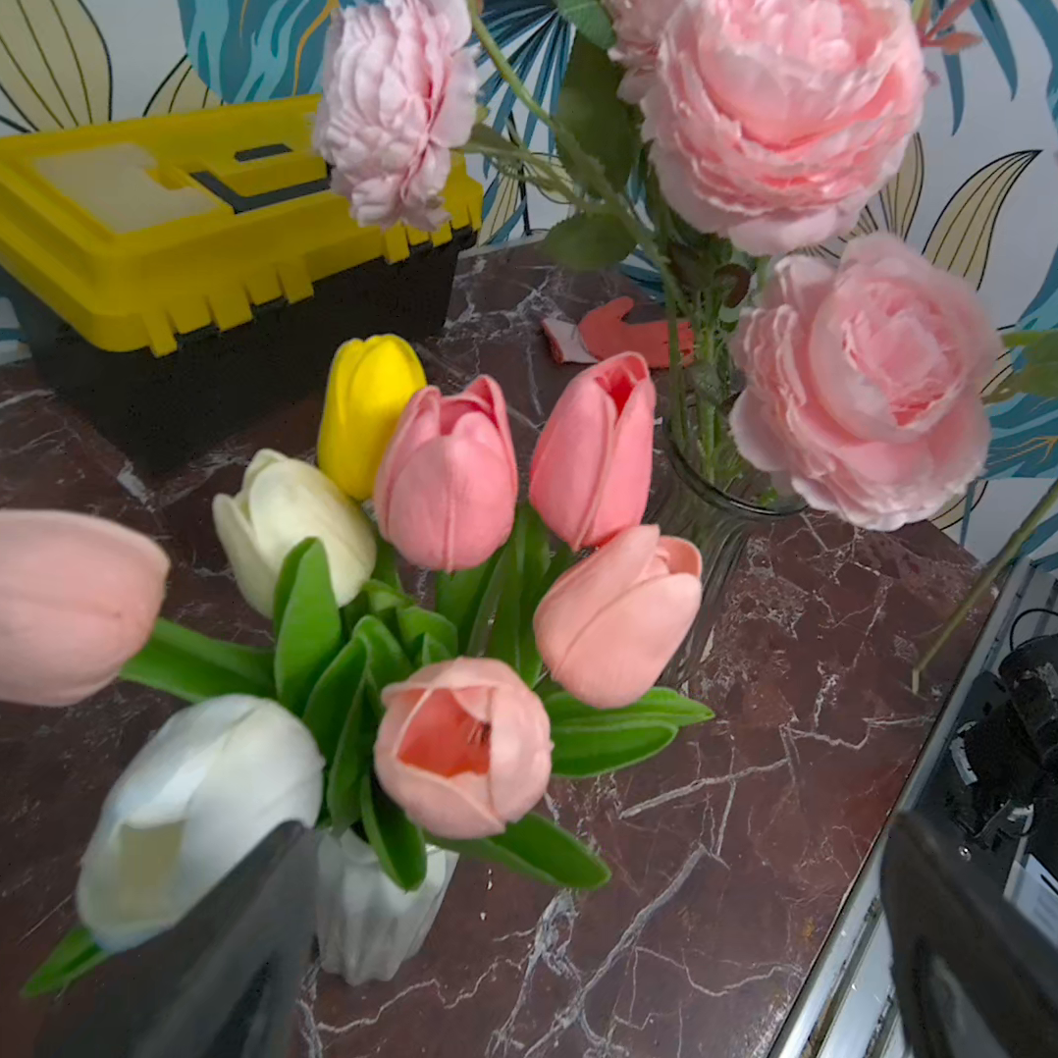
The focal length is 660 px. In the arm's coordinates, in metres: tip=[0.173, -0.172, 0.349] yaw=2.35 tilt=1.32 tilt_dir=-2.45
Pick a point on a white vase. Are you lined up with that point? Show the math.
White vase: pixel (369, 911)
Going straight down, the gripper lands: below the image
Offset right in the image ≈ -0.028 m
Offset up in the image ≈ 0.044 m
Image right, in the arm's axes = (cos(yaw), sin(yaw)) = (cos(2.35), sin(2.35)) = (-0.703, 0.711)
Image up, in the arm's axes = (-sin(yaw), cos(yaw)) = (-0.711, -0.703)
Move = offset right × image right + offset up × image up = -0.028 × (-0.703, 0.711) + 0.044 × (-0.711, -0.703) = (-0.012, -0.051) m
Goal = tip + move = (0.173, -0.172) + (-0.012, -0.051) = (0.161, -0.223) m
Length of the move = √((-0.012)² + (-0.051)²) = 0.052 m
Lined up (within 0.02 m)? 0.052 ≥ 0.02, so no
